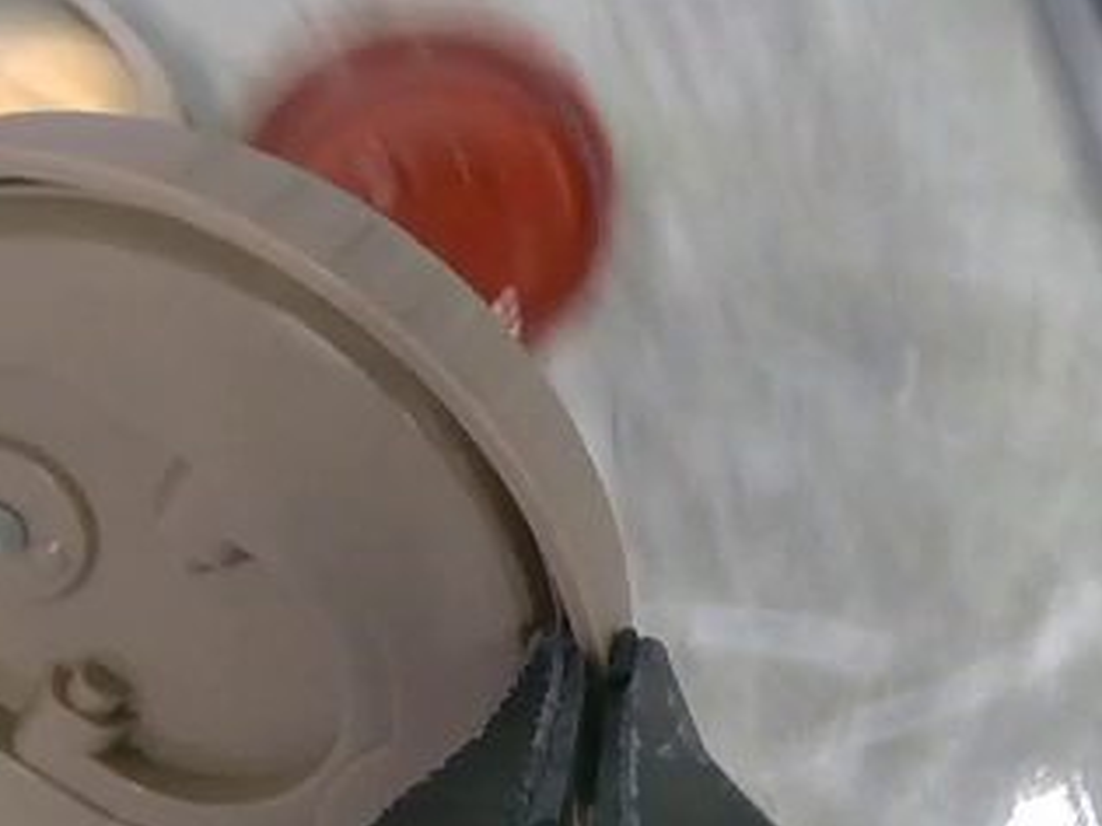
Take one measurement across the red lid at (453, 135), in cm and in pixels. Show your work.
Actual size ≈ 10.2 cm
Endpoints: (336, 50), (600, 242)
Size in pixels = √((600 − 336)² + (242 − 50)²) = 326 px
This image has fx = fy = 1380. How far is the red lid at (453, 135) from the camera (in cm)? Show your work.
Depth = focal length × actual size / size in pixels = 1380 × 10.2 / 326 = 43.2 cm
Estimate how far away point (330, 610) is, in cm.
15.2
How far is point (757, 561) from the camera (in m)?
0.405
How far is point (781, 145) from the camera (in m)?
0.427
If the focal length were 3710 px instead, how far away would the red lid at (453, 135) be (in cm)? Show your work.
Depth = focal length × actual size / size in pixels = 3710 × 10.2 / 326 = 116.1 cm
